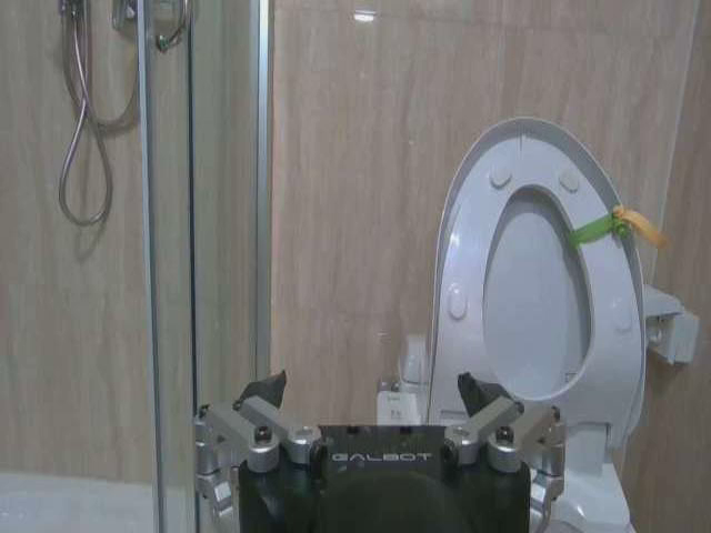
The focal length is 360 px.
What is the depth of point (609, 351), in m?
0.637
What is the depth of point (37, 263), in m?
1.015
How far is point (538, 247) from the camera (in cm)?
71.7
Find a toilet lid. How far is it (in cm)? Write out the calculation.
Location: (539, 315)
Edge pixels: (437, 271), (641, 286)
Span in pixels = √((641 − 437)² + (286 − 271)²) = 205 px
Actual span ≈ 37.1 cm
Depth = focal length × actual span ÷ span in pixels = 360 × 37.1 ÷ 205 = 65.2 cm
